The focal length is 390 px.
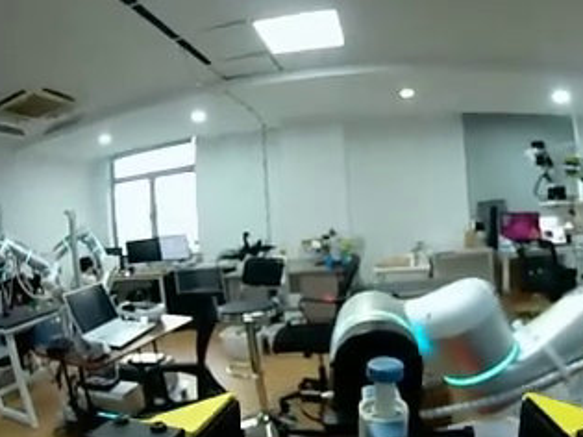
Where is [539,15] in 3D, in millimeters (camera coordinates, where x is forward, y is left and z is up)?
(2177, -1691, 1561)

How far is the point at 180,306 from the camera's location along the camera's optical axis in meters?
5.071

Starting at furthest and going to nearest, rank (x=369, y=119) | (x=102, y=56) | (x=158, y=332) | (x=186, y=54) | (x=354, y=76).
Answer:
1. (x=369, y=119)
2. (x=354, y=76)
3. (x=186, y=54)
4. (x=102, y=56)
5. (x=158, y=332)

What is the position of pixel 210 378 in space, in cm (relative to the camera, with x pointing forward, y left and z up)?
(157.8, 37.5, -67.2)

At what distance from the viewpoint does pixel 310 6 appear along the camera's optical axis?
93.87 inches

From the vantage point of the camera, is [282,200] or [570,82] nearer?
[570,82]

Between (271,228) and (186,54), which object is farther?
(271,228)

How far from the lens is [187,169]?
5369 mm

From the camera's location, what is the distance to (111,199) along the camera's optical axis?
18.489 ft

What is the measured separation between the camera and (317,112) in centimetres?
476.0

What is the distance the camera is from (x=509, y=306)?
389.9 centimetres

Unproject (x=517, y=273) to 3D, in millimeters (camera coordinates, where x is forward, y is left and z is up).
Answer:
(4034, -2628, -619)

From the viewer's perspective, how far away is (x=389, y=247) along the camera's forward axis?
487.5 cm

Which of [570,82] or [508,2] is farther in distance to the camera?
[570,82]

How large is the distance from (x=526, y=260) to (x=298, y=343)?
3.024 m

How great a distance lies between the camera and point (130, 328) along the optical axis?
6.185 ft

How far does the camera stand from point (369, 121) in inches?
194.83

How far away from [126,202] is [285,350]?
4248 millimetres

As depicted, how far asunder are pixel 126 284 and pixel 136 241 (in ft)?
2.375

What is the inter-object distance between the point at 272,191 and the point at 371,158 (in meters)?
1.329

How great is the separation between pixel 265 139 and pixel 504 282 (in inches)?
139.54

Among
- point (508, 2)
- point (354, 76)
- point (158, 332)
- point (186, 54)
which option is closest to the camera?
point (158, 332)

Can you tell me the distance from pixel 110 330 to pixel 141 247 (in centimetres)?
391.1
